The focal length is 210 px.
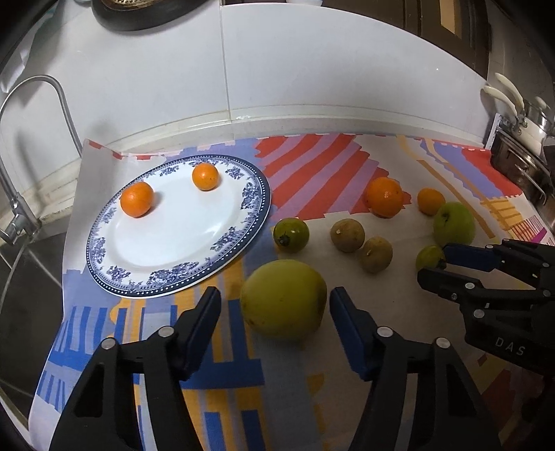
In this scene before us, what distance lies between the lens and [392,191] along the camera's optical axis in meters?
0.183

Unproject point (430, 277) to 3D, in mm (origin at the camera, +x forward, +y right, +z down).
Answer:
(121, 112, 30)

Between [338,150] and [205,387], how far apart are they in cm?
34.0

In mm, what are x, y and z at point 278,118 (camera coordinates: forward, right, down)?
(306, 6, -188)

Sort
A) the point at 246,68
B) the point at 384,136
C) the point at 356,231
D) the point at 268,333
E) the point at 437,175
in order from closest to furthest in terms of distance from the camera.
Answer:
the point at 268,333
the point at 356,231
the point at 246,68
the point at 437,175
the point at 384,136

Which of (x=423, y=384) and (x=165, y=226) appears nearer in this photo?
(x=423, y=384)

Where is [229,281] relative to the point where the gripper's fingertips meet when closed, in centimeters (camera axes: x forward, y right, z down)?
(2.8, -3.4, 0.0)

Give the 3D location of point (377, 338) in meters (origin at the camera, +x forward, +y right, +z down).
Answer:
(0.068, 0.039, 0.040)

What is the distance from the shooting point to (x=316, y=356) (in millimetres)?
118

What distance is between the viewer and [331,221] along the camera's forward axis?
0.201 metres

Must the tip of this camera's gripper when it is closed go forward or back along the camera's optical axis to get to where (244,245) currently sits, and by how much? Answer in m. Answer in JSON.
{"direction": "forward", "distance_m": 0.033}

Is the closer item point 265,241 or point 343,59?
point 265,241

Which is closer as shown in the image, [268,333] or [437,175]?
[268,333]

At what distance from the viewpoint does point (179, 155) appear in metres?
0.301

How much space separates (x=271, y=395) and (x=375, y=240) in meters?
0.132

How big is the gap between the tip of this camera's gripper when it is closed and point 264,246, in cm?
5.7

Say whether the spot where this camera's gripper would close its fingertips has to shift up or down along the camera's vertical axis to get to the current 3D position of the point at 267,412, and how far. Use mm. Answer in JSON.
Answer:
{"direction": "down", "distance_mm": 69}

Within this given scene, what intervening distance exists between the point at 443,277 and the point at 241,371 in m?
0.148

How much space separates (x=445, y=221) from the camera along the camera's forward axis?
15.5 cm

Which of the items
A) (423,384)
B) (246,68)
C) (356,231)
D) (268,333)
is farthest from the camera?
(246,68)

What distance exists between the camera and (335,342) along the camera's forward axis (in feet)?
0.406

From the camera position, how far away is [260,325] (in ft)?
0.342

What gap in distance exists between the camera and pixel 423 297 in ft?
0.456

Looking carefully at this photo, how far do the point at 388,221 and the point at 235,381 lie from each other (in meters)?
0.199

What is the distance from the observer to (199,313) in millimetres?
88

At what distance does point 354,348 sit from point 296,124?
0.333 m
